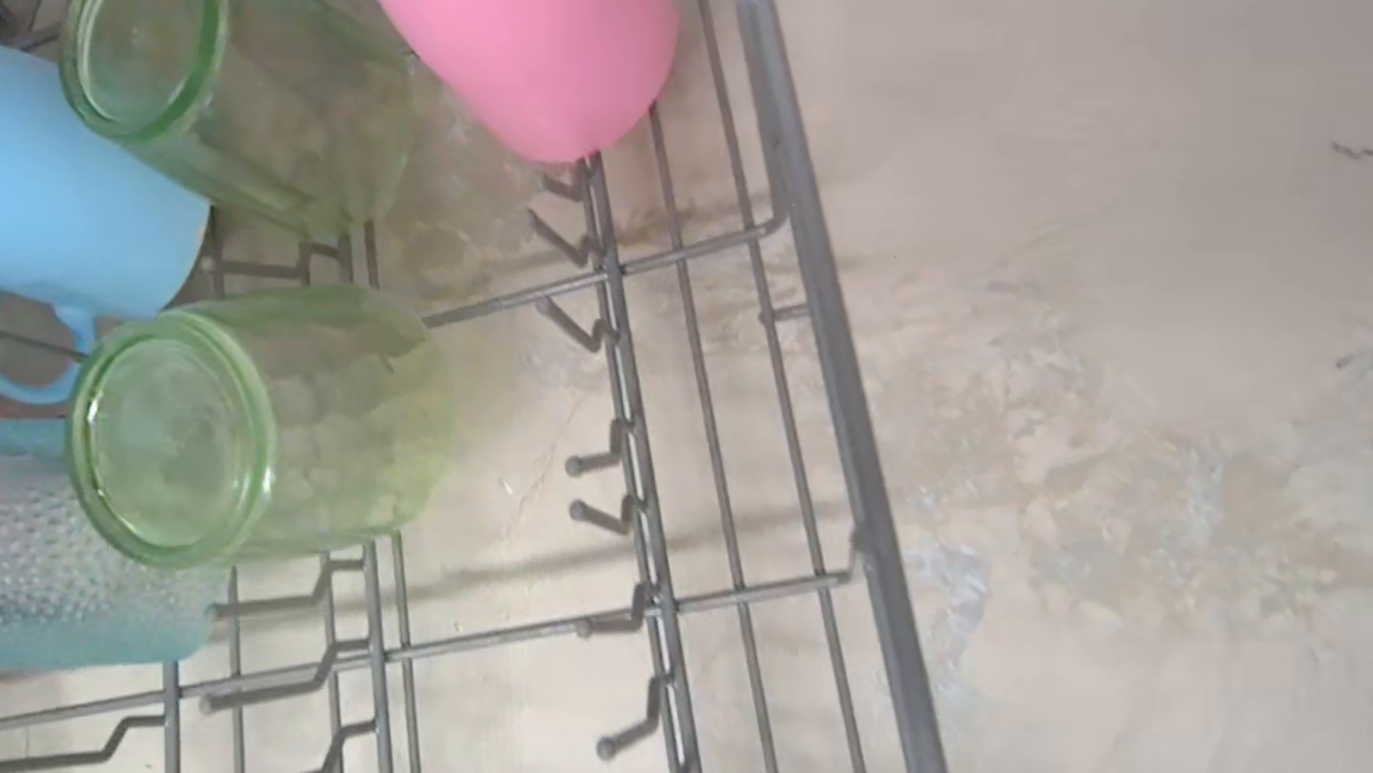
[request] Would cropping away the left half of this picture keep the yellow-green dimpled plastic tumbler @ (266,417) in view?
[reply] no
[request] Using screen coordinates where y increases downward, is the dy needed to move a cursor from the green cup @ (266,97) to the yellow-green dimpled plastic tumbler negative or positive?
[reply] positive
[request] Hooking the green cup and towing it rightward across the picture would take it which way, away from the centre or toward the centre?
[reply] toward the centre
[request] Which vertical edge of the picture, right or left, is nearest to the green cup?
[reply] left
